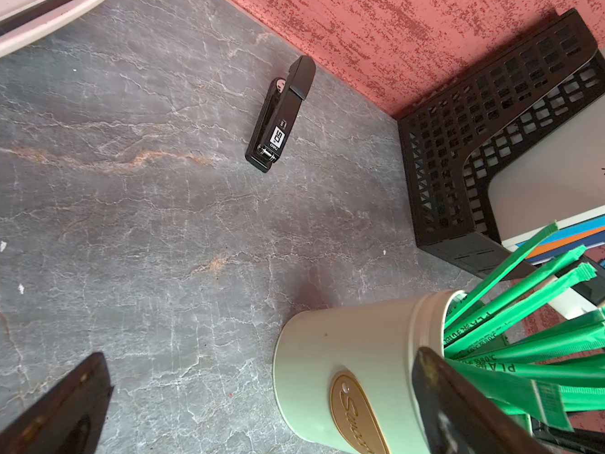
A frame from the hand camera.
**Question:** By how much, and which way, is the black stapler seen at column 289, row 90 off to the side of the gripper, in centimeters? A rough figure will do.
**Answer:** right by 3 centimeters

**Question:** Tell me how much farther the gripper must advance to line up with the black stapler. Measure in centimeters. A rough figure will do.
**Answer:** 31 centimeters

